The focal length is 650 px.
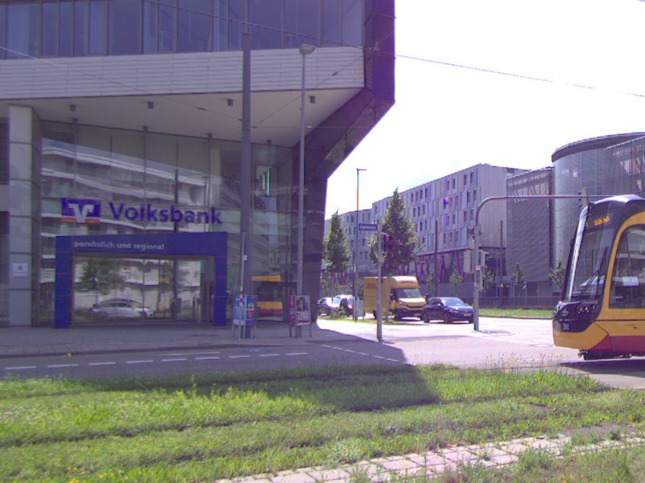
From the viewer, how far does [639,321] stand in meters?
11.9

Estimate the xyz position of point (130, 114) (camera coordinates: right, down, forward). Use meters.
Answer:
(-7.67, -4.98, 29.42)

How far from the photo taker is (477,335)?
19.2 meters

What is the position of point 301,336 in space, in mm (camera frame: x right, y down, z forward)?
(-551, 2633, 19126)

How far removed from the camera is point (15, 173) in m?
28.0

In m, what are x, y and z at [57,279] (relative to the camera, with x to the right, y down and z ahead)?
(-9.95, 1.49, 27.69)

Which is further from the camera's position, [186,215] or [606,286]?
[186,215]

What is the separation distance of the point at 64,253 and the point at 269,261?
39.5ft

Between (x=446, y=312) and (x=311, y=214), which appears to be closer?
(x=311, y=214)

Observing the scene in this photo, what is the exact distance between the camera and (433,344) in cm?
1686

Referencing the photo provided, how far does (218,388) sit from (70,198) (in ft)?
76.2

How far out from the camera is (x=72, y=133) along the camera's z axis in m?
30.9

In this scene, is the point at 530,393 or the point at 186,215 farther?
the point at 186,215

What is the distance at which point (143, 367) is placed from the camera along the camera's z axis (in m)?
13.4

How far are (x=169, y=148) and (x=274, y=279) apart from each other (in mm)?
7402

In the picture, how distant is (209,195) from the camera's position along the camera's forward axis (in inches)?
1300

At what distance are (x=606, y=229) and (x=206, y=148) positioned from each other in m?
22.4

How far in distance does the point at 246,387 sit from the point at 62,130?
25503 mm

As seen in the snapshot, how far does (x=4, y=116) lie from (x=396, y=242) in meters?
17.6

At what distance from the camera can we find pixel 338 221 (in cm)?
4378

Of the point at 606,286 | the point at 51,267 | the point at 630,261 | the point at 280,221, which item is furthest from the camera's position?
the point at 280,221

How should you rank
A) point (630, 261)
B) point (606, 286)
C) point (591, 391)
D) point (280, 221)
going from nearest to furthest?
1. point (591, 391)
2. point (606, 286)
3. point (630, 261)
4. point (280, 221)

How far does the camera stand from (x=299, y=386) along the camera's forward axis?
8771 mm
